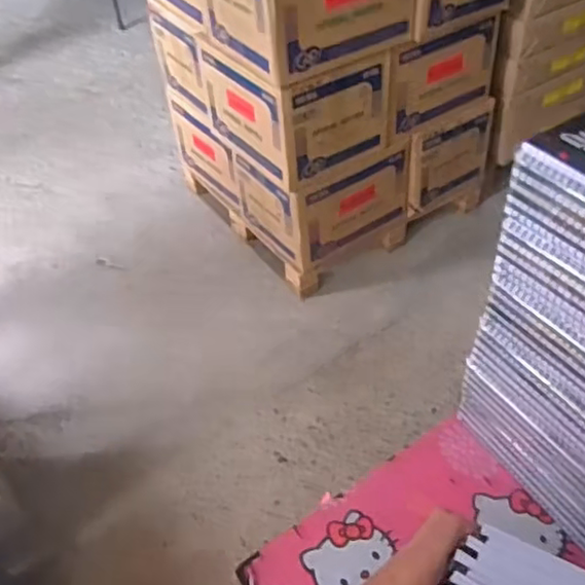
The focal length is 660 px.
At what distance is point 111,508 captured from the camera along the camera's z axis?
170.2 centimetres

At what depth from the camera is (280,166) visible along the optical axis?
1.75 m

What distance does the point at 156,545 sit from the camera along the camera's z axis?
1562 millimetres

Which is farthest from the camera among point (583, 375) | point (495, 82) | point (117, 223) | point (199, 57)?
point (117, 223)

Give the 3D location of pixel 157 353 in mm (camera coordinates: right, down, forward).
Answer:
(-413, 187, 2058)

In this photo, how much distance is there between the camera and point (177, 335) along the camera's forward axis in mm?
2100

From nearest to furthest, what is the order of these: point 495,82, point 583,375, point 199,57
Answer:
point 583,375, point 199,57, point 495,82

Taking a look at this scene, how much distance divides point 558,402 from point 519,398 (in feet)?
0.14

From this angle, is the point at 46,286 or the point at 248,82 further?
the point at 46,286

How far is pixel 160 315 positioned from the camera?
7.057 feet

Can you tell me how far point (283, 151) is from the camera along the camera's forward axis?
1.73m

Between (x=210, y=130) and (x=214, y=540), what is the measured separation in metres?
1.21

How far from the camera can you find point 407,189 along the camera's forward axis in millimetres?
2115

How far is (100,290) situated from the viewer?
225.6 centimetres

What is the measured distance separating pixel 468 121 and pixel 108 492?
5.093ft

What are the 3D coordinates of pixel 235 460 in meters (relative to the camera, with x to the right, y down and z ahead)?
(-0.146, 0.436, 1.730)

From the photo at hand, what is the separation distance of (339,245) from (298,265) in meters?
0.14

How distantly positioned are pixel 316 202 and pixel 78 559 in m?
1.09

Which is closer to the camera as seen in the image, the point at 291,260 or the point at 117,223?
the point at 291,260

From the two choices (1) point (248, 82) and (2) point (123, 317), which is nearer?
(1) point (248, 82)

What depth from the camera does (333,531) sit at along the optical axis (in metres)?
0.63

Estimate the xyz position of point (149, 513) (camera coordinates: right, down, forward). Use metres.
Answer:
(-0.355, 0.551, 1.666)

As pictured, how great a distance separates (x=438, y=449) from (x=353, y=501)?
108 millimetres
